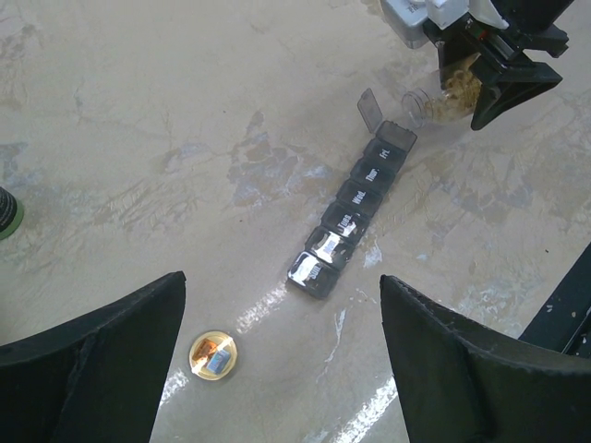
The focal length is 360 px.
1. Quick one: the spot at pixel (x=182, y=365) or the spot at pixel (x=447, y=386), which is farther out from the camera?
The spot at pixel (x=182, y=365).
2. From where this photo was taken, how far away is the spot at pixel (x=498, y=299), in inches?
Approx. 13.0 inches.
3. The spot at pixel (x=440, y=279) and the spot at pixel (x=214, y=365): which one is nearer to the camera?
The spot at pixel (x=214, y=365).
